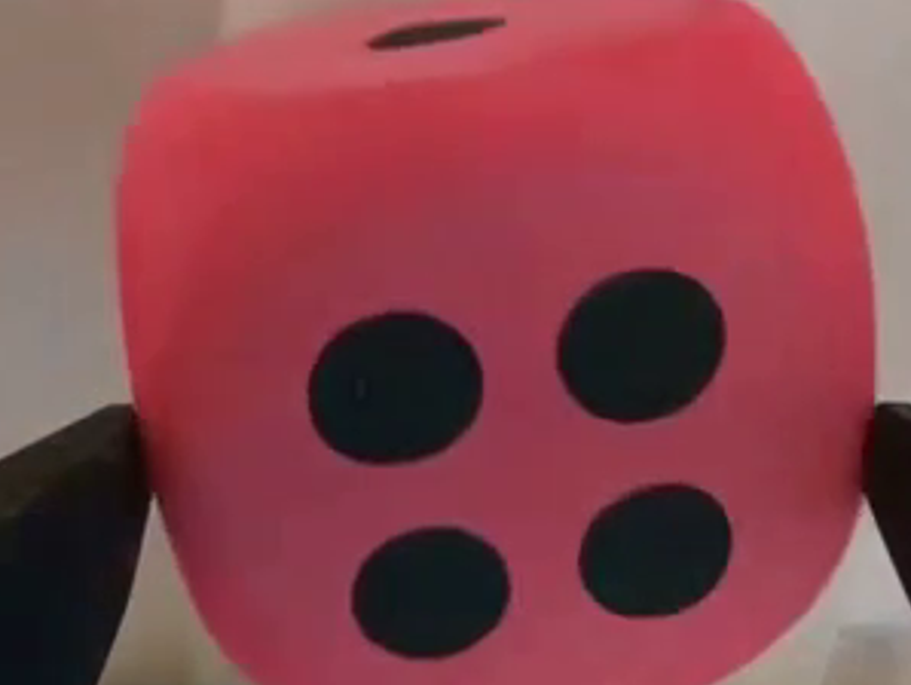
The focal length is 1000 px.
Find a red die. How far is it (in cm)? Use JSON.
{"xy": [499, 316], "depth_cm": 9.2}
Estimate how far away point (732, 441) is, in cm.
10.1
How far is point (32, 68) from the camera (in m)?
0.160
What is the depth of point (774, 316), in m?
0.097
